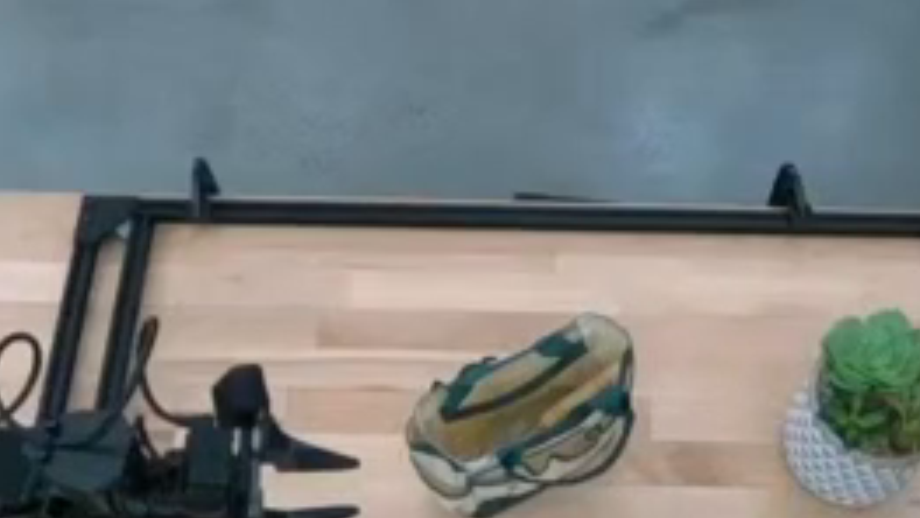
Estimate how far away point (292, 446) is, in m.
0.871
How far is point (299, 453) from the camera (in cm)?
87.0
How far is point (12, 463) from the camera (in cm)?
83.5
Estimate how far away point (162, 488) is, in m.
0.839
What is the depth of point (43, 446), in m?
0.774
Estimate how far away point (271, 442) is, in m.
0.857
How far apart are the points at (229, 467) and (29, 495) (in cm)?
16.6
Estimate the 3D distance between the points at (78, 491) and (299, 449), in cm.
16.7
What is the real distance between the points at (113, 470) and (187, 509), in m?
0.074
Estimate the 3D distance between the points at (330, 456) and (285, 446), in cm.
3.6
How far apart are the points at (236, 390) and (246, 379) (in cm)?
1.2
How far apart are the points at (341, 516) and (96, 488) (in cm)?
18.1
